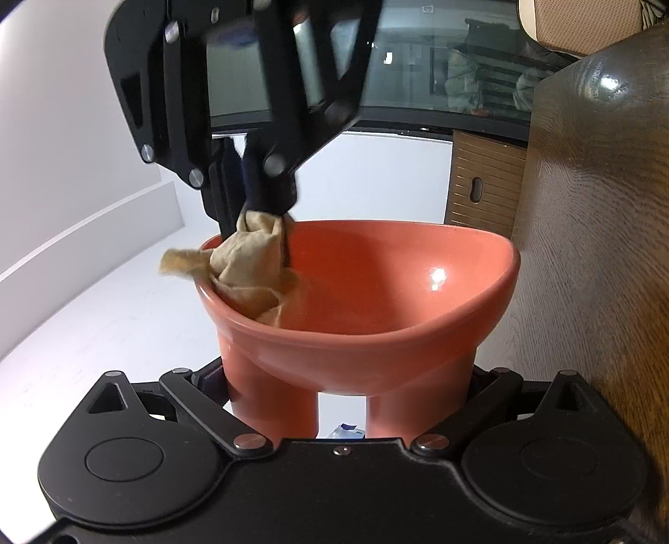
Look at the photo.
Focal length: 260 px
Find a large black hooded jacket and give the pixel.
large black hooded jacket not visible
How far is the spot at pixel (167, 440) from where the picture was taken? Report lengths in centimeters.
5.0 centimeters
